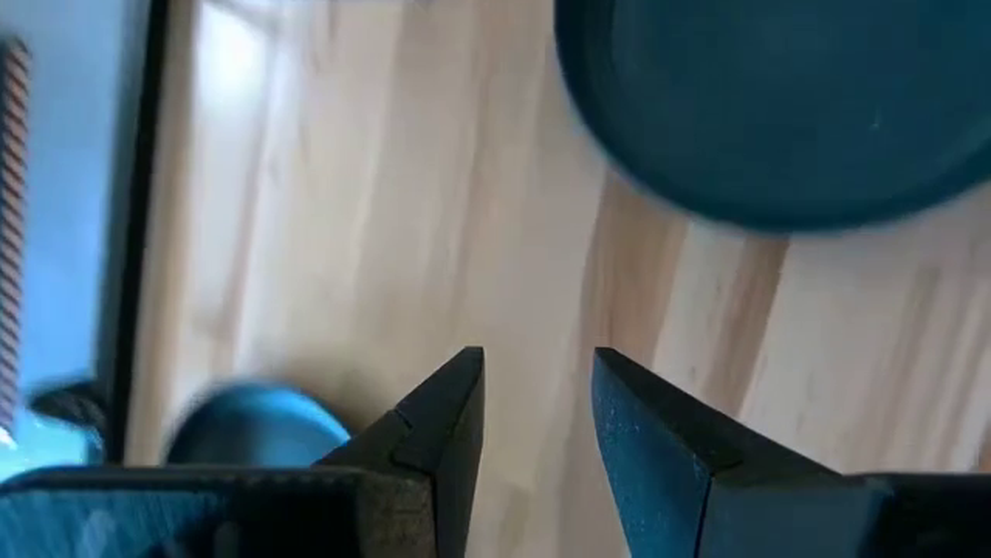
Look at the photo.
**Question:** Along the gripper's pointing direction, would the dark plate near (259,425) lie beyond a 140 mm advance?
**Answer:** yes

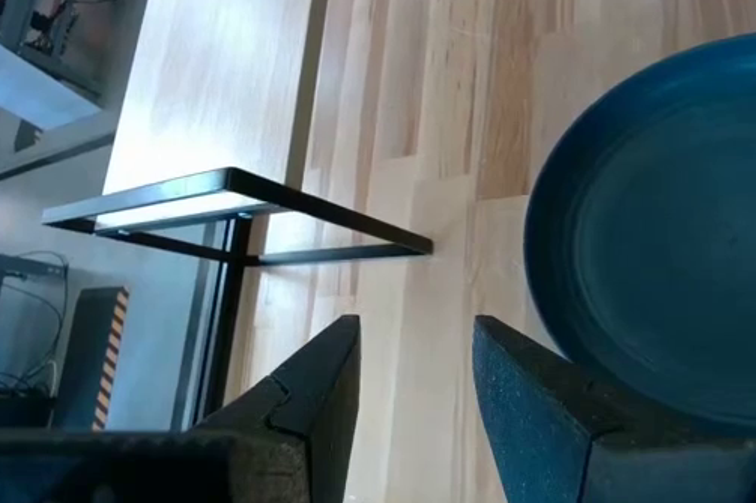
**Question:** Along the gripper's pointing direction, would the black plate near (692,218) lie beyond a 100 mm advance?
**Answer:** yes

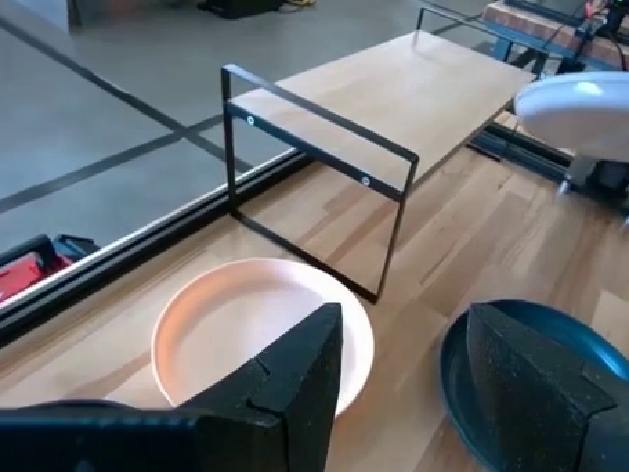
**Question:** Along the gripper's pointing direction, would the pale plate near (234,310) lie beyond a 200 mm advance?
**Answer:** yes

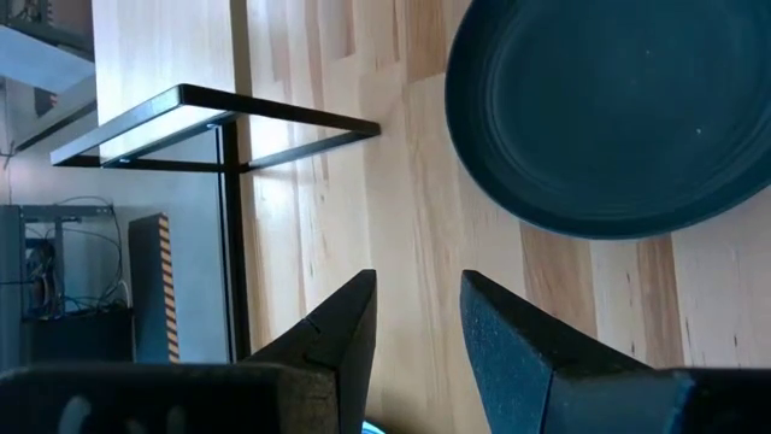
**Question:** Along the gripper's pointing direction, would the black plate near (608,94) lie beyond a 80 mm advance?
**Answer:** yes

